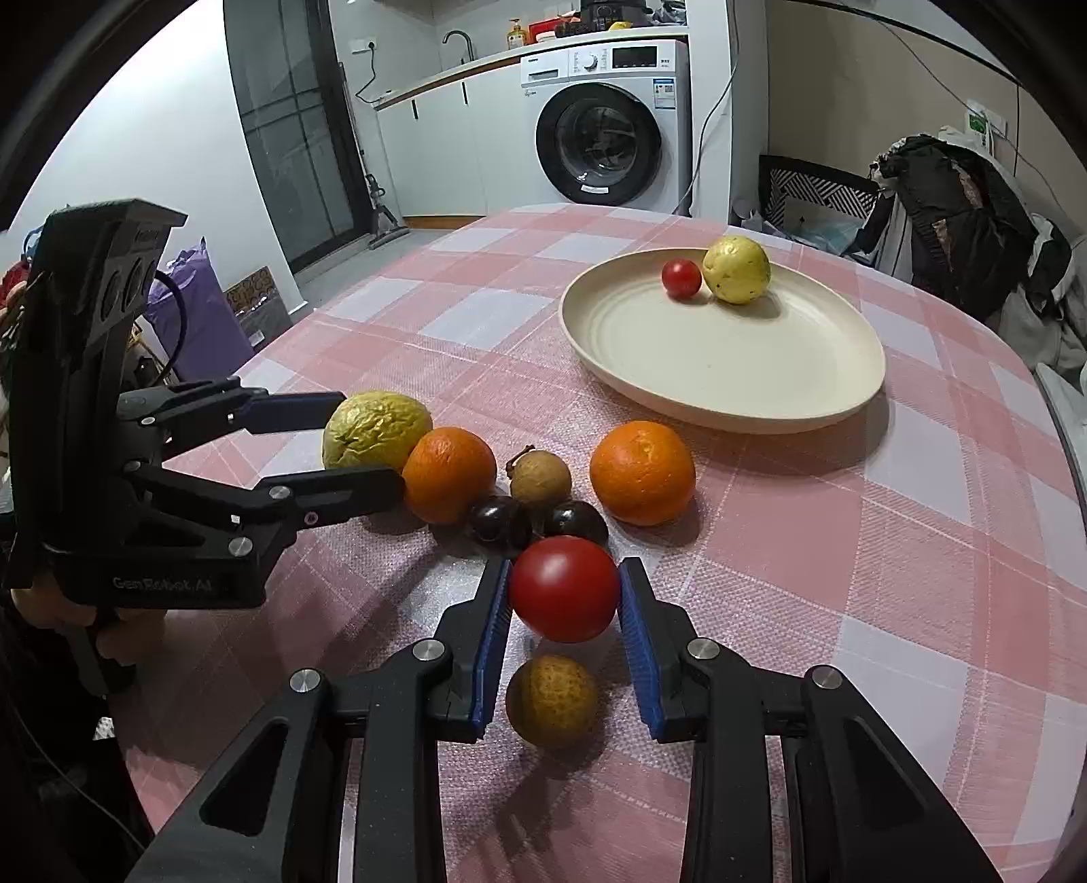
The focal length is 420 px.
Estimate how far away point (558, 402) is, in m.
0.210
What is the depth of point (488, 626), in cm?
8.7
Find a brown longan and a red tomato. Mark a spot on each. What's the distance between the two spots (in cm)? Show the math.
Brown longan: at (541, 478), depth ≈ 15.0 cm
Red tomato: at (564, 588), depth ≈ 10.1 cm
Gap in the image plane ≈ 2.8 cm
Depth gap = 15.0 - 10.1 = 4.9 cm
Total distance = √(gap in the image plane² + depth gap²) = √(2.8² + 4.9²) = 5.6 cm
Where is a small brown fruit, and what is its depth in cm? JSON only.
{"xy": [552, 700], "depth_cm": 9.7}
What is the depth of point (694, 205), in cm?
108.7
